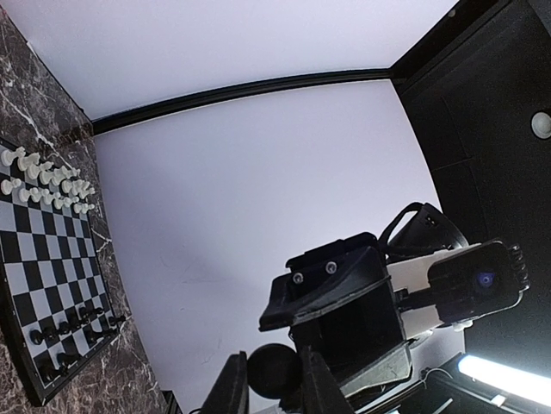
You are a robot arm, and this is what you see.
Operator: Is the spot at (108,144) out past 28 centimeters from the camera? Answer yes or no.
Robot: yes
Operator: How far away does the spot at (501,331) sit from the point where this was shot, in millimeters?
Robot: about 1819 millimeters
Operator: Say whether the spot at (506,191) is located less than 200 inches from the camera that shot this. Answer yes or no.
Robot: yes
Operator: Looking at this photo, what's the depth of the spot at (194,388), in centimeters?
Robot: about 64.7 centimeters
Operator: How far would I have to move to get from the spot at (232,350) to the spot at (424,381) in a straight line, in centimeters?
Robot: about 62.5 centimeters
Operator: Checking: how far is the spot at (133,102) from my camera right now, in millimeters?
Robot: about 672 millimeters
